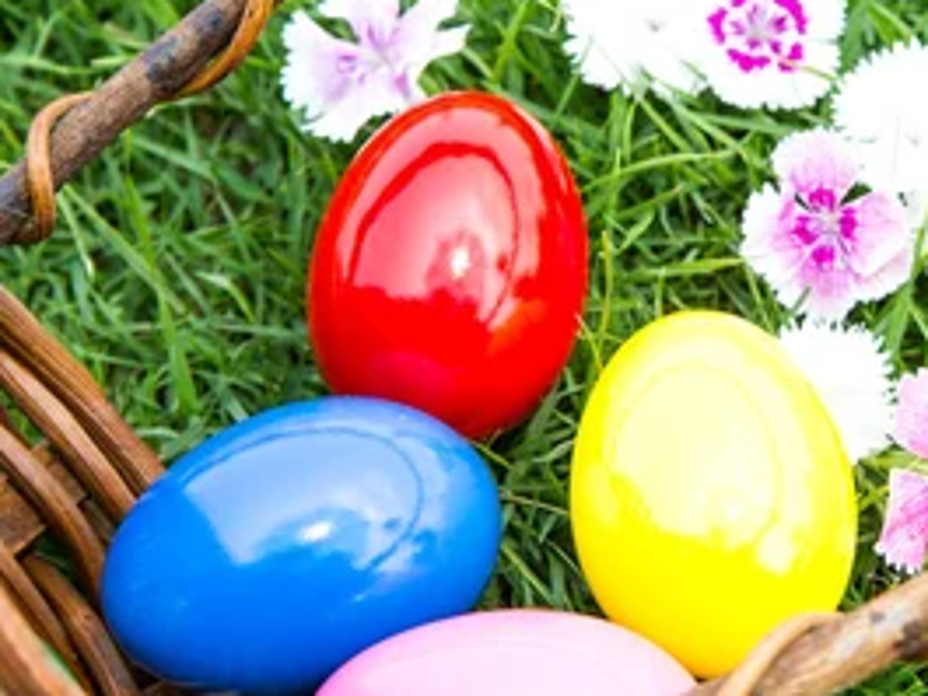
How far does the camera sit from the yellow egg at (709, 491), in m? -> about 0.523m
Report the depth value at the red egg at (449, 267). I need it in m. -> about 0.536m
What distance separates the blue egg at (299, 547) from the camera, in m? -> about 0.508m
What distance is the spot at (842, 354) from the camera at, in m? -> about 0.564m
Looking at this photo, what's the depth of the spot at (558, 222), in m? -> about 0.548m
